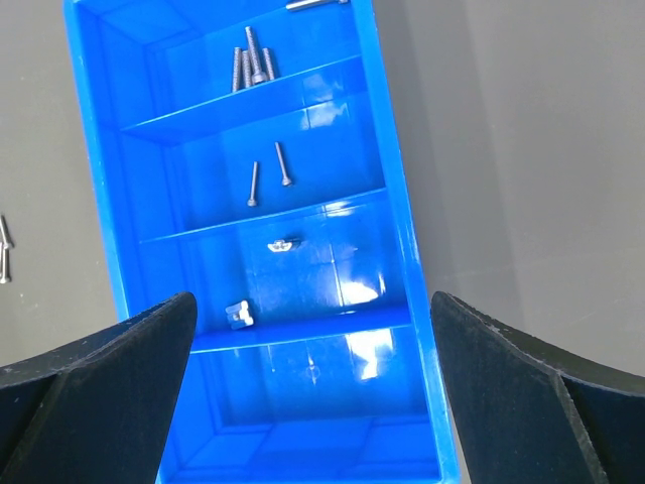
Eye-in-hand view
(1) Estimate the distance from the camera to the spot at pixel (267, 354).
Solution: ~32.3 cm
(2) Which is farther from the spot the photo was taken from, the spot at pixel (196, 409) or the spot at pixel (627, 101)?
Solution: The spot at pixel (196, 409)
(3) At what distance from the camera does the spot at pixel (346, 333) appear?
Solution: ~24.8 cm
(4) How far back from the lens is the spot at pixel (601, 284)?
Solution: ~26.0 cm
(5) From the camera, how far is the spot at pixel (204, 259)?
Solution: ~33.2 cm
